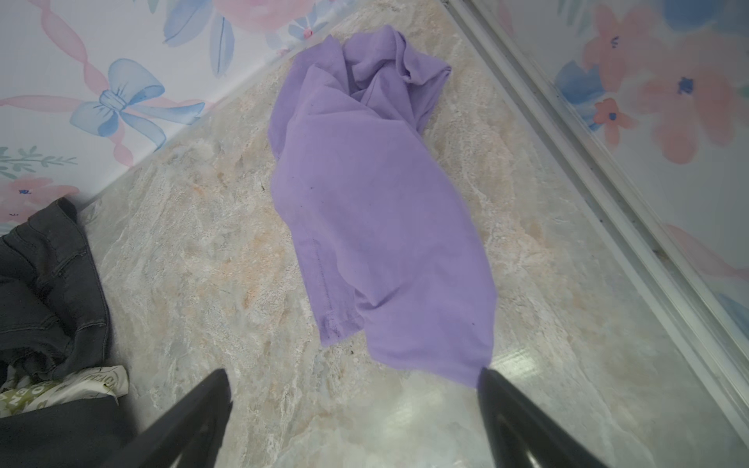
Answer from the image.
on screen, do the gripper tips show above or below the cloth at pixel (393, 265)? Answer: below
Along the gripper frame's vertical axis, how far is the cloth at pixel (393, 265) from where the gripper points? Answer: down by 1.8 inches
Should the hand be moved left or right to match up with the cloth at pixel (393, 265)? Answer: right
